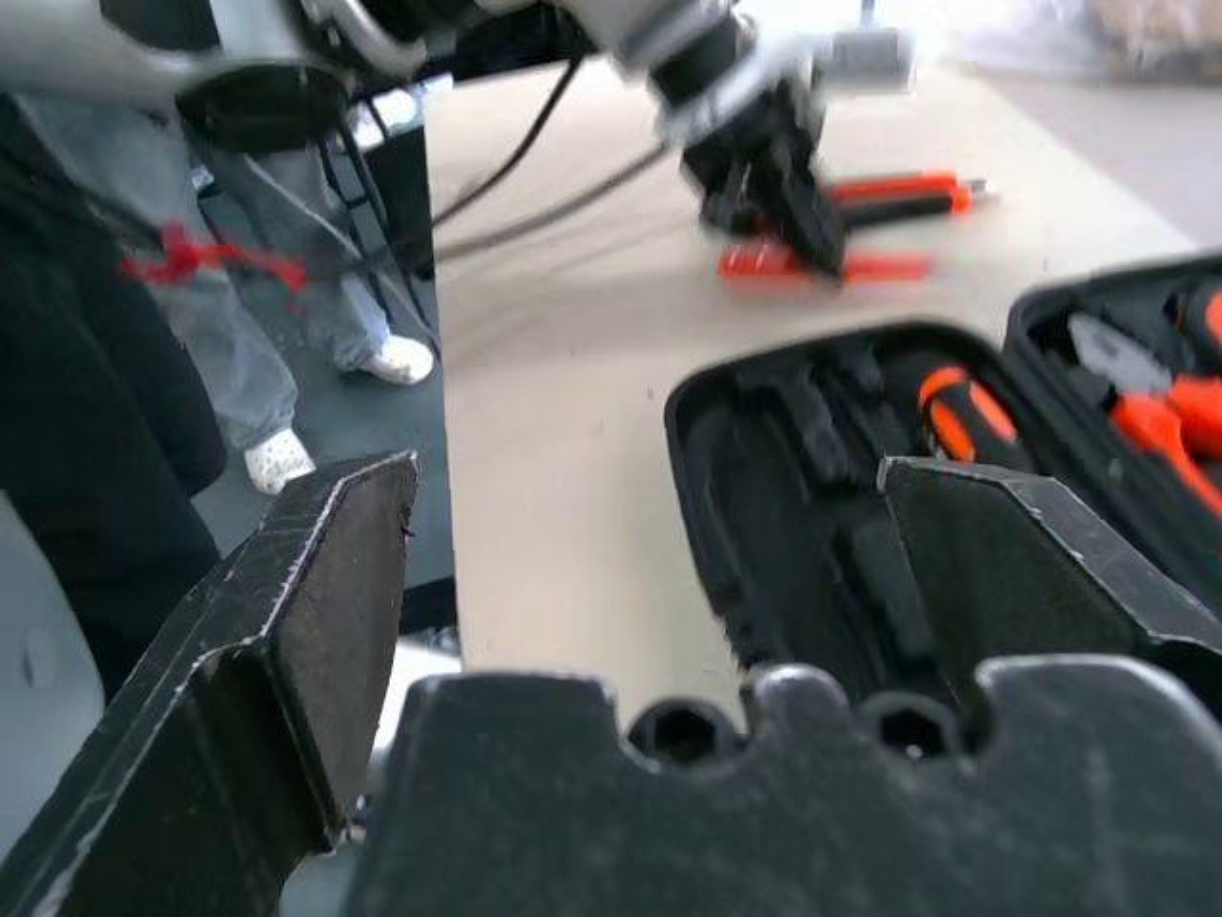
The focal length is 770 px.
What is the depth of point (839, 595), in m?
0.263
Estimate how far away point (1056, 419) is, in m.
0.276
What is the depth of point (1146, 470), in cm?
25.6
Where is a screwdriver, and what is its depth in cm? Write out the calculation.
Location: (974, 428)
Endpoints: (936, 437), (990, 394)
Span in the image = √((990 − 936)² + (437 − 394)²) = 69 px
True span ≈ 2.7 cm
Distance = focal length × true span / span in the image = 770 × 2.7 / 69 = 30.1 cm
